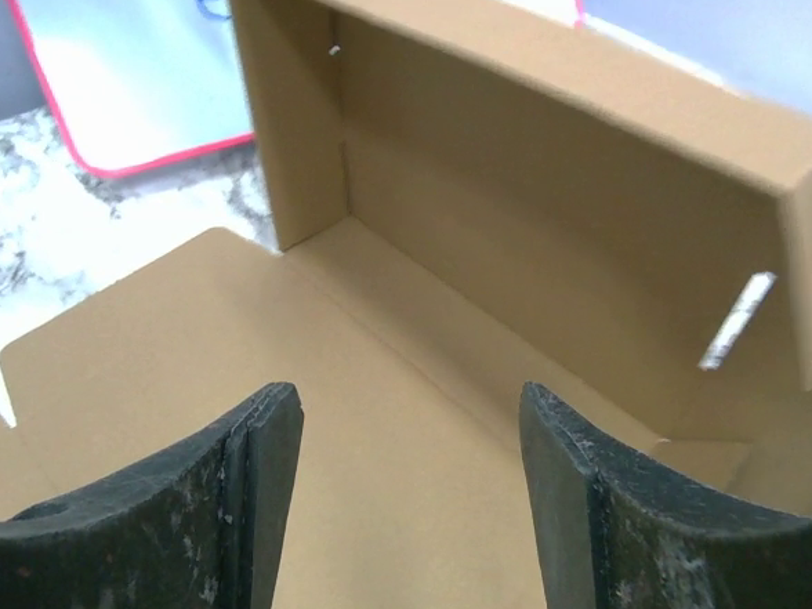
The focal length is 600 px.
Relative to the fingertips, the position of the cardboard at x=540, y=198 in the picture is higher.
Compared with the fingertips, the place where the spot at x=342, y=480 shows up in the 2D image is lower.
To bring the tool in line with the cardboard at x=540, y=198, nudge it right.
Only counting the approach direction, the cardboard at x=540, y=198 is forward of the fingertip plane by 146 mm.
